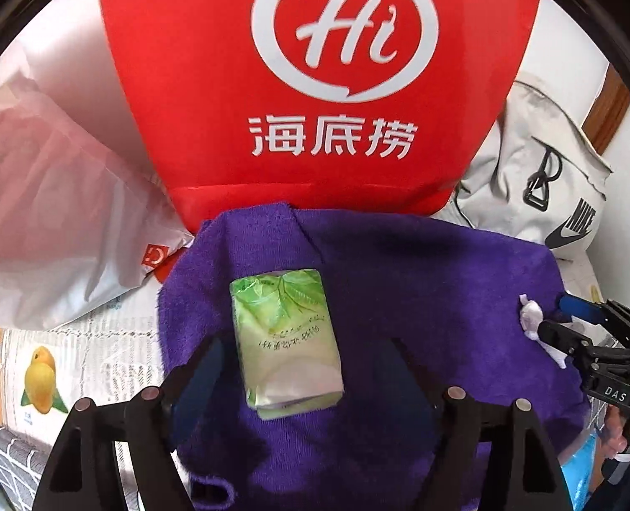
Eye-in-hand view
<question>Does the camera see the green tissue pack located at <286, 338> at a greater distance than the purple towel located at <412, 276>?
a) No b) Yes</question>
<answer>a</answer>
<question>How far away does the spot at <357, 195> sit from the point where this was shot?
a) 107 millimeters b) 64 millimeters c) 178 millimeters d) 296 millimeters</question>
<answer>c</answer>
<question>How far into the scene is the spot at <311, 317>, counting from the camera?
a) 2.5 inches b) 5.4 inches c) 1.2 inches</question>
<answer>b</answer>
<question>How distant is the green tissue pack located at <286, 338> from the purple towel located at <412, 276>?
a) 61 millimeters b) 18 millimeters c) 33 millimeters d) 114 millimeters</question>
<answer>d</answer>
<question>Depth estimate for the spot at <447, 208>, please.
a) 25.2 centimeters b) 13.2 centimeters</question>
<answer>a</answer>
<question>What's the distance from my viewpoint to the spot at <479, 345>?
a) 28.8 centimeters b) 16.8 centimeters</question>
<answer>b</answer>
